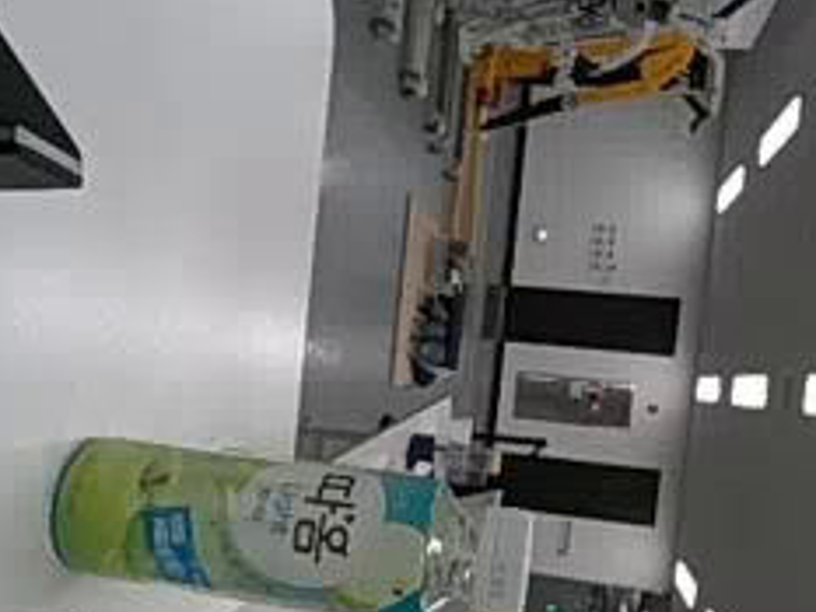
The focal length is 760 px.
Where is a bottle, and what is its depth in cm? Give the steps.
Location: (330, 540)
Opposite edges: (257, 598), (278, 463)
Size in pixels = sqrt((278 - 257)**2 + (598 - 463)**2) = 137 px
Actual size ~ 5.0 cm
Depth = focal length * actual size / size in pixels = 760 * 5.0 / 137 = 27.7 cm
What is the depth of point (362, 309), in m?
4.060
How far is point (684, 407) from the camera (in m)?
10.787
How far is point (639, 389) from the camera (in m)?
10.944
